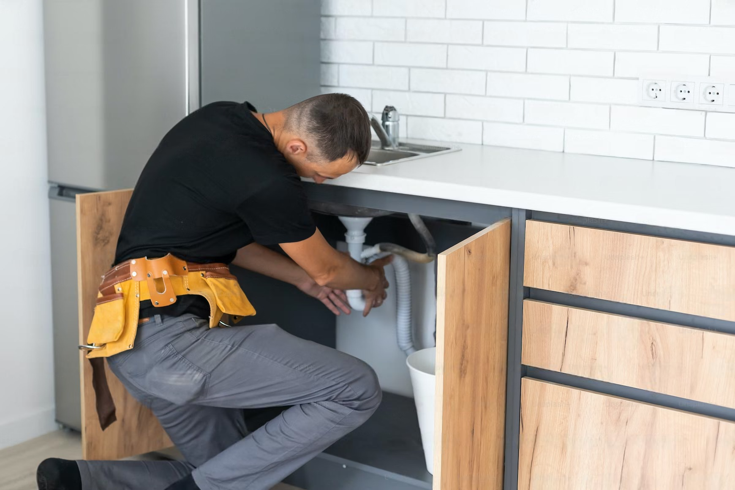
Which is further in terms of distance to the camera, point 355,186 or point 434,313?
point 434,313

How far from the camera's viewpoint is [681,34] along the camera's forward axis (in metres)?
2.12

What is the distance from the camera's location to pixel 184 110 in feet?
7.31

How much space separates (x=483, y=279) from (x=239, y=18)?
1.16 meters

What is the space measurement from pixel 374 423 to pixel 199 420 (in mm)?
614

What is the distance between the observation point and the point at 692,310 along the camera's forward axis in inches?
62.0

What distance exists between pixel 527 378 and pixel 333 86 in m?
1.37

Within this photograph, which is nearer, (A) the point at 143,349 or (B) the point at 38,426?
(A) the point at 143,349

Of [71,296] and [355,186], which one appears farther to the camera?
[71,296]

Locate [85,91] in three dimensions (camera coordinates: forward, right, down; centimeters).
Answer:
(239, -83, -45)

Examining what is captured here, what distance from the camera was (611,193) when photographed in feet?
5.63

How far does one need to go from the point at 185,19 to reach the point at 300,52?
549mm

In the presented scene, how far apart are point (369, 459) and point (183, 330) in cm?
73

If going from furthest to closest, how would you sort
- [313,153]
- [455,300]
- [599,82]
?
[599,82]
[313,153]
[455,300]

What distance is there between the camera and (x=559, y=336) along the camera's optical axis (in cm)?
174

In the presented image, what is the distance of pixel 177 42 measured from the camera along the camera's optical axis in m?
2.19

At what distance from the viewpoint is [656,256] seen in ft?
5.24

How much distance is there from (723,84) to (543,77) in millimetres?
502

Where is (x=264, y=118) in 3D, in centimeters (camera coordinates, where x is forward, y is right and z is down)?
(188, -24, -29)

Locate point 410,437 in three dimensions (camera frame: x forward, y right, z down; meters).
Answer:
(2.44, 0.13, 0.58)

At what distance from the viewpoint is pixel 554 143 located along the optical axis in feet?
7.83

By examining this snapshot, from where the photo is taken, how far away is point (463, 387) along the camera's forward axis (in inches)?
64.8

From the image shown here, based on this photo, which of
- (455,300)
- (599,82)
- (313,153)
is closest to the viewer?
(455,300)
